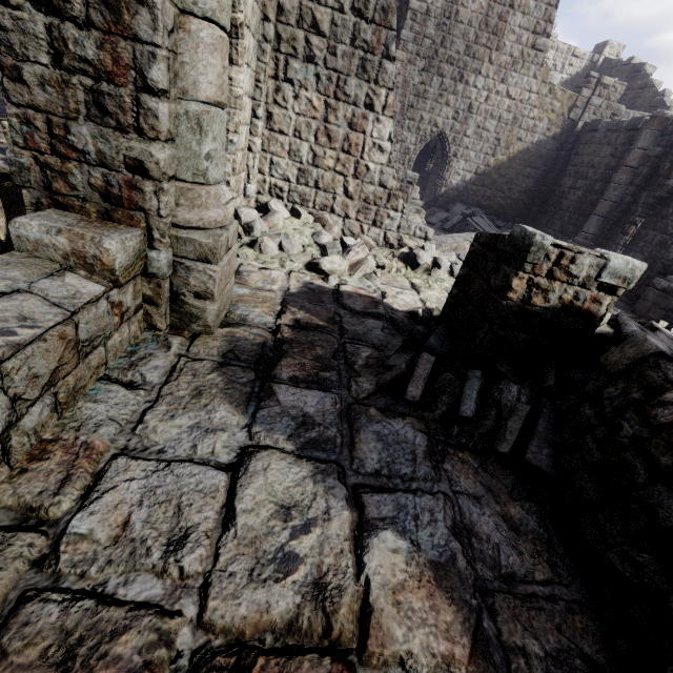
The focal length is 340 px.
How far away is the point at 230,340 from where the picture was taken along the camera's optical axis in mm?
4223

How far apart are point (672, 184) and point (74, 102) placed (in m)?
16.6

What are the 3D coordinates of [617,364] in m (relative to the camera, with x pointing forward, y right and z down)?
(3.25, 2.72, 0.27)

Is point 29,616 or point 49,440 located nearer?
point 29,616

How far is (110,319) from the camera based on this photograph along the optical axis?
3178mm

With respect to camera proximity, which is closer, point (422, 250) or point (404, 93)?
point (422, 250)

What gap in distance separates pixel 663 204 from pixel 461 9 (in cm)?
1129

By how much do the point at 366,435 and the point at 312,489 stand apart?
2.80ft

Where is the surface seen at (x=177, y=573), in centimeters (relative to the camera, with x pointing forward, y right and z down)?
(203, -96, 143)

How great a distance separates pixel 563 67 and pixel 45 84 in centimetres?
3118

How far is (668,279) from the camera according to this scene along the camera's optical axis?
10453 mm

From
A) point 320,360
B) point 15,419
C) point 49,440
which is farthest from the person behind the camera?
point 320,360

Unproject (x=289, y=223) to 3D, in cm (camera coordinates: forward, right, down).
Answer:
(782, -109, -263)

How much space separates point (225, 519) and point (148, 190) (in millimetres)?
2966

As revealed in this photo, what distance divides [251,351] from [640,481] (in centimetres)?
384

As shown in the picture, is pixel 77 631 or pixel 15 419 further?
pixel 15 419

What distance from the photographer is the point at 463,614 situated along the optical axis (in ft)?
7.32

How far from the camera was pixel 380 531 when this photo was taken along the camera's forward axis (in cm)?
257

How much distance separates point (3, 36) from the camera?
8.57ft

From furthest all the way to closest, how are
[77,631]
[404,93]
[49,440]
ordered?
[404,93]
[49,440]
[77,631]

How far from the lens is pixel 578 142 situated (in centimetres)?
1614

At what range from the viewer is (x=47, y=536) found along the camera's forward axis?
2.03 meters

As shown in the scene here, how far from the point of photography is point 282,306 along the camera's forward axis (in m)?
5.36
